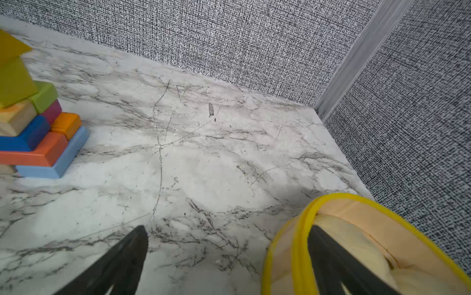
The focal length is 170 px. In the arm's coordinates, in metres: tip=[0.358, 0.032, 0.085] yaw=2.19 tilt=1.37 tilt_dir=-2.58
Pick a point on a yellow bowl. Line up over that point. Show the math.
Yellow bowl: pixel (301, 224)
Where the gripper would land: (204, 277)
Offset right in the picture ≈ 0.063 m
Offset up in the picture ≈ 0.021 m
Picture right, in the arm's axes = (cos(yaw), sin(yaw)) = (cos(2.19), sin(2.19)) = (-0.580, 0.814)
Picture up, in the arm's axes = (-sin(yaw), cos(yaw)) = (-0.814, -0.580)
Move = offset right × picture right + offset up × picture up = 0.063 × (-0.580, 0.814) + 0.021 × (-0.814, -0.580) = (-0.054, 0.039) m
New position = tip + move = (0.358, 0.032) + (-0.054, 0.039) = (0.304, 0.071) m
Distance to move = √((-0.054)² + 0.039²) = 0.067 m
Lined up before the move (within 0.02 m)? 0.067 ≥ 0.02, so no
